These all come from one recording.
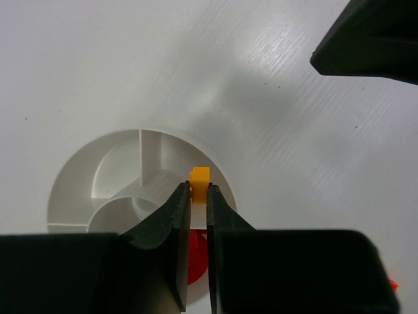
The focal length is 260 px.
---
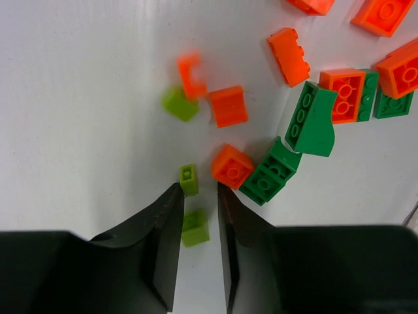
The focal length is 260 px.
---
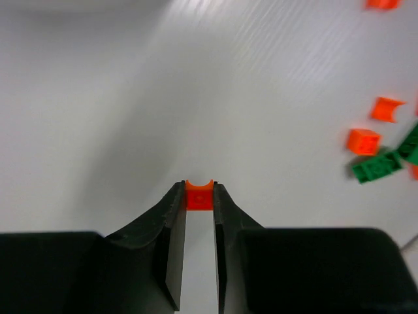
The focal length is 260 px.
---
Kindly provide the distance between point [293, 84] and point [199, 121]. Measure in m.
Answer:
0.069 m
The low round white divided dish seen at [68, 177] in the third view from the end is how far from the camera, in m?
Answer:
0.207 m
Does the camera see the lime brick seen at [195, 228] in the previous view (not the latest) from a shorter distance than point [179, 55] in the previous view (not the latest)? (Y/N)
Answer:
N
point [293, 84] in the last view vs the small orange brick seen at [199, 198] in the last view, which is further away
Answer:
point [293, 84] in the last view
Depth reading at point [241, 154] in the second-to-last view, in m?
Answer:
0.136 m
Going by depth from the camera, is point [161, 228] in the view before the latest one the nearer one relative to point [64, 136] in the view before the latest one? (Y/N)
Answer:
Y
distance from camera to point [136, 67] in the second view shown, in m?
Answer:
0.117 m
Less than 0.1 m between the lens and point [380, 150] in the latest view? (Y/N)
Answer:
N
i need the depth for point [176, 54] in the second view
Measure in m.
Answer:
0.115 m
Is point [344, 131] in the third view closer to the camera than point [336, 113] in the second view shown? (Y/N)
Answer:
N
